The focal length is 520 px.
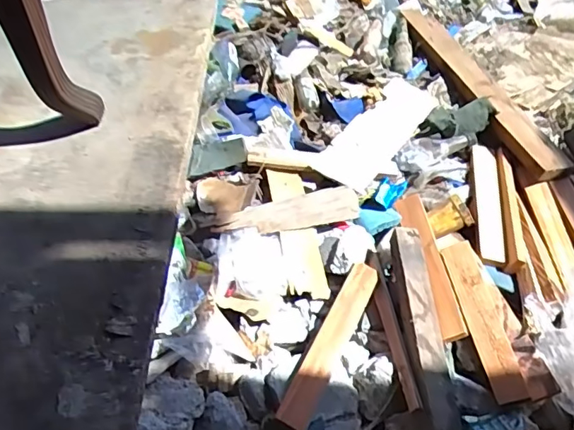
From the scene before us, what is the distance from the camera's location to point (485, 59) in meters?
1.498

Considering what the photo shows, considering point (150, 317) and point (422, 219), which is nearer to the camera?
point (150, 317)

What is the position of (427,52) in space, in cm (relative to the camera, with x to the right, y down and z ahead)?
(39.5, -45.7, 147.9)

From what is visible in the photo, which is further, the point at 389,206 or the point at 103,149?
the point at 389,206

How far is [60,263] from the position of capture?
0.586 metres

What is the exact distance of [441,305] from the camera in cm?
96.3

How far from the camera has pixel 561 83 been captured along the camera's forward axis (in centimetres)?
141.1

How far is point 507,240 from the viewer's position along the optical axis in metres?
1.067

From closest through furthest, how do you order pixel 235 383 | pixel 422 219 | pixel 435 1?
pixel 235 383 < pixel 422 219 < pixel 435 1

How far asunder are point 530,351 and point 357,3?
3.981ft

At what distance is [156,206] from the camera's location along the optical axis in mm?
620

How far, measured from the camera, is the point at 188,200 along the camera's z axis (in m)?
1.221

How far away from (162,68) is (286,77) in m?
0.652

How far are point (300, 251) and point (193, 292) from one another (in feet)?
0.798

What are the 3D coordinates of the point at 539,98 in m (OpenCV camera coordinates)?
(0.666, -0.306, 1.383)

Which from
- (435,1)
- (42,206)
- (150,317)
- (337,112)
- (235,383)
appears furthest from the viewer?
(435,1)

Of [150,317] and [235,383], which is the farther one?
[235,383]

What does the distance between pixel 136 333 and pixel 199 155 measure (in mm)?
753

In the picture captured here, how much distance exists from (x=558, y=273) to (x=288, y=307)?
53.9cm

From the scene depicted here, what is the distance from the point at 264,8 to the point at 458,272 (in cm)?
102.1

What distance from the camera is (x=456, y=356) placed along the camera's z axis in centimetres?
96.3

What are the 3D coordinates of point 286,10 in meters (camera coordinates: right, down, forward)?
(-0.001, -0.624, 1.605)

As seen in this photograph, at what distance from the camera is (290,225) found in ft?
3.716
